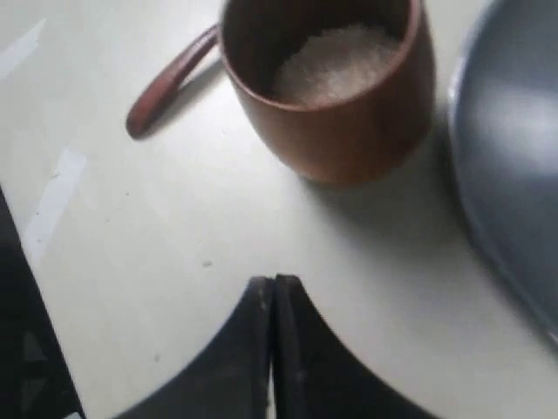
Q1. what depth is the point at [296, 70] at
A1. 186 millimeters

Q2. how about the cup at [341, 113], is it farther than 60 millimeters from the camera
Answer yes or no. Write "not visible" for anything that's not in the picture.
A2. yes

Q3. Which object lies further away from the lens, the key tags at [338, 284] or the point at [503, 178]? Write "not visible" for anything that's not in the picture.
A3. not visible

Q4. what is distance of the point at [528, 120] to the camera
A4. 180 millimeters

